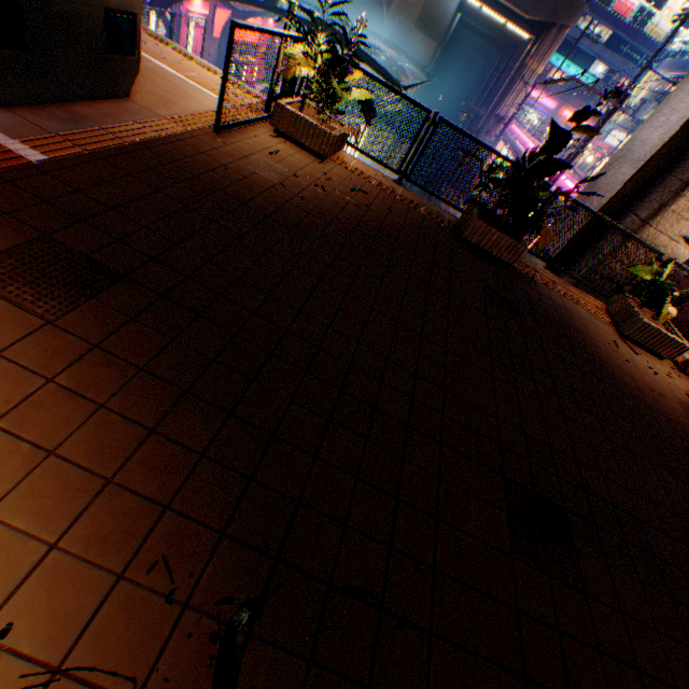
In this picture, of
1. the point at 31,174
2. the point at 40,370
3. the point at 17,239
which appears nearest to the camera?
the point at 40,370

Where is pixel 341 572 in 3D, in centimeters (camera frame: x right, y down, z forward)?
(-1, 116, 175)

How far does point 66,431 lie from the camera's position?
65.2 inches

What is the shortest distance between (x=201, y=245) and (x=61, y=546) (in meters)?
2.32

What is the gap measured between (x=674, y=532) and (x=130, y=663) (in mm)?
4205

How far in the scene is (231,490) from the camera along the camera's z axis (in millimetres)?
1789

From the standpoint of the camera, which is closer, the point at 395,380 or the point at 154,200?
the point at 395,380

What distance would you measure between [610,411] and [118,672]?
494 cm

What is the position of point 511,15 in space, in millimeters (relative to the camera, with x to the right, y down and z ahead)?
(13659, -26836, 28109)

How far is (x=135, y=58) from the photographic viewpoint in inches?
160

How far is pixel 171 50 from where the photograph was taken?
6.29 m

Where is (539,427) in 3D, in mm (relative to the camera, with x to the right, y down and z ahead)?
(1869, 798, 3295)

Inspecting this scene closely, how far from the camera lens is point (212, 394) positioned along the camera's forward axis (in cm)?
210

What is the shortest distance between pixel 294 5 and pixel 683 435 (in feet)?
26.7

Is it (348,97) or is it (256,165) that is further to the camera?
(348,97)

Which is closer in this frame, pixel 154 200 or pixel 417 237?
pixel 154 200

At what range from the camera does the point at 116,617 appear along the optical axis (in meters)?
1.32

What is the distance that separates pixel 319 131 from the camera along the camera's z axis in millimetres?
5379

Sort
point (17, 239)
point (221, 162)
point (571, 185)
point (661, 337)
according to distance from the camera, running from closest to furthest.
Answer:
point (17, 239) < point (221, 162) < point (661, 337) < point (571, 185)

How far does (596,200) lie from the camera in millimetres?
7727

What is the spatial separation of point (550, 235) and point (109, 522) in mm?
6244

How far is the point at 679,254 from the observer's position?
694cm

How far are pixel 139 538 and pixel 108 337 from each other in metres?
1.17
